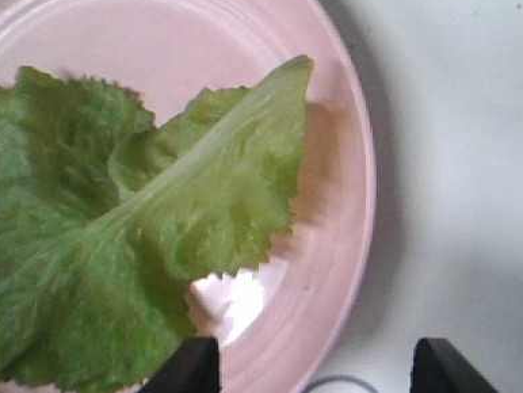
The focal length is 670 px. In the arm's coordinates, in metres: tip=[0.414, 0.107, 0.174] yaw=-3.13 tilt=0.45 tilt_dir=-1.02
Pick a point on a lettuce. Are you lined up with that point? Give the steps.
Lettuce: pixel (64, 220)
Spot straight below the gripper: (389, 315)
Gap right in the image ≈ -0.107 m
Gap up in the image ≈ 0.030 m
Image right, in the arm's axes = (cos(yaw), sin(yaw)) = (cos(-3.13), sin(-3.13)) = (-1.000, -0.012)
Image up, in the arm's axes = (-sin(yaw), cos(yaw)) = (0.012, -1.000)
Move = gap right × image right + gap up × image up = -0.107 × (-1.000, -0.012) + 0.030 × (0.012, -1.000) = (0.107, -0.029) m
Goal = tip + move = (0.414, 0.107) + (0.107, -0.029) = (0.521, 0.078) m
Length of the move = √(0.107² + (-0.029)²) = 0.111 m
Lined up (within 0.02 m)? 0.111 ≥ 0.02, so no
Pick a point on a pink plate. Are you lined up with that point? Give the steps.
Pink plate: pixel (165, 7)
Spot straight below the gripper: (389, 315)
Gap right in the image ≈ -0.085 m
Gap up in the image ≈ 0.109 m
Image right, in the arm's axes = (cos(yaw), sin(yaw)) = (cos(-3.13), sin(-3.13)) = (-1.000, -0.012)
Image up, in the arm's axes = (-sin(yaw), cos(yaw)) = (0.012, -1.000)
Move = gap right × image right + gap up × image up = -0.085 × (-1.000, -0.012) + 0.109 × (0.012, -1.000) = (0.086, -0.108) m
Goal = tip + move = (0.414, 0.107) + (0.086, -0.108) = (0.500, -0.001) m
Length of the move = √(0.086² + (-0.108)²) = 0.138 m
Lined up (within 0.02 m)? 0.138 ≥ 0.02, so no
